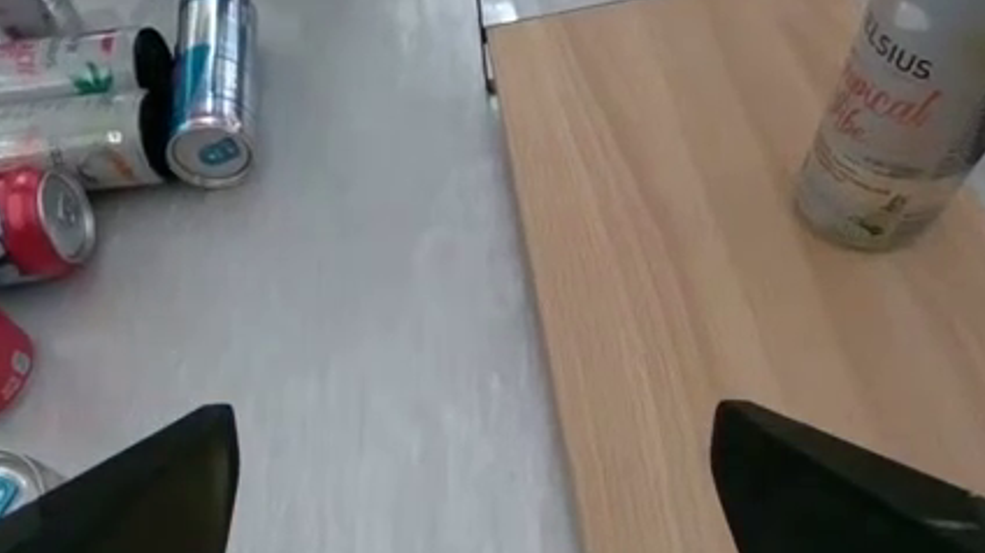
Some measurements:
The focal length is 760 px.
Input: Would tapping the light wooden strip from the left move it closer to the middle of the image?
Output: No
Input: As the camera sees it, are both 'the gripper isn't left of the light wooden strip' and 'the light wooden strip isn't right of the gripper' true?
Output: No
